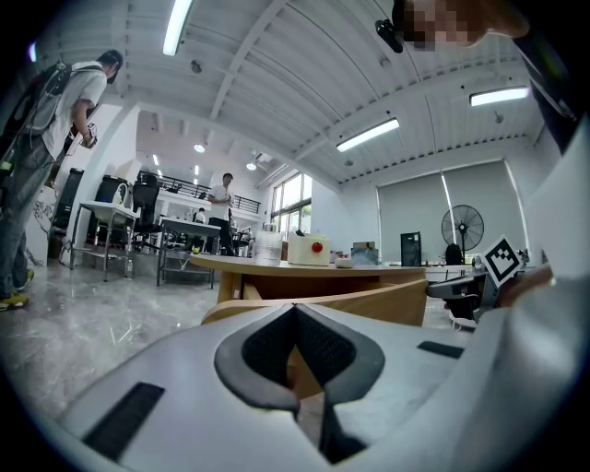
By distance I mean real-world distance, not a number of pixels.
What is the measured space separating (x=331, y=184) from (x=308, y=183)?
69.07 inches

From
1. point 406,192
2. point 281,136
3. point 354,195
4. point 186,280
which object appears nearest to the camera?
point 186,280

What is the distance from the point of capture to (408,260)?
87.36 inches

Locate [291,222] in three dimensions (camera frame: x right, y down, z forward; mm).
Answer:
(-130, -594, 6139)

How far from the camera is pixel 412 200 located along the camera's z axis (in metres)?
2.864

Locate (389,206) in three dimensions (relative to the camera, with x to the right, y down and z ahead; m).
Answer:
(2.548, -0.782, 3.286)

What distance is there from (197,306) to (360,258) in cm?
307.8

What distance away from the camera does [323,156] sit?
10.309 feet

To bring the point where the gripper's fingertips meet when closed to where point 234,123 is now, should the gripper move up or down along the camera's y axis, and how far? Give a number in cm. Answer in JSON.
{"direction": "up", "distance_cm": 222.4}

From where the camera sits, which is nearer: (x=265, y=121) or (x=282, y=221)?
(x=265, y=121)

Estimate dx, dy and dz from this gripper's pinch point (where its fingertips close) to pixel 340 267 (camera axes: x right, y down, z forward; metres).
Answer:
(0.108, 0.027, 0.227)

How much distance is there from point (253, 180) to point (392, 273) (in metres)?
6.896

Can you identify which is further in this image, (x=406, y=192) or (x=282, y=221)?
(x=282, y=221)

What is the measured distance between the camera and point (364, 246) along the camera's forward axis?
3.431 meters

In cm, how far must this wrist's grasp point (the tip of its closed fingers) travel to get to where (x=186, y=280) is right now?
226.1

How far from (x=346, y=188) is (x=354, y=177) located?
439 millimetres

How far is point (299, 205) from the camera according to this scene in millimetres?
5787

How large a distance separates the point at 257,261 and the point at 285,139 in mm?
3210

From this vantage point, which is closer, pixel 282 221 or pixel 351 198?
pixel 351 198

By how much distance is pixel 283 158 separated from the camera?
9.651 ft

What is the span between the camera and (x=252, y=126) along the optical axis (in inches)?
91.09

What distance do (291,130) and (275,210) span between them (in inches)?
169.21

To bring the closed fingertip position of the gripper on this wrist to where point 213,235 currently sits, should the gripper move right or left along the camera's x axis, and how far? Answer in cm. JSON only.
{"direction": "left", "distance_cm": 105.2}

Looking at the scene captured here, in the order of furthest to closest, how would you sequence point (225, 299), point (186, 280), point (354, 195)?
point (354, 195)
point (186, 280)
point (225, 299)

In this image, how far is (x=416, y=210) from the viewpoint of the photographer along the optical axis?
9.125 feet

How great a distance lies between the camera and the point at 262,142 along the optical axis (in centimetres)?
251.8

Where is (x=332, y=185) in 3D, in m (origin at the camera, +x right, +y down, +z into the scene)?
(1.156, -1.547, 4.061)
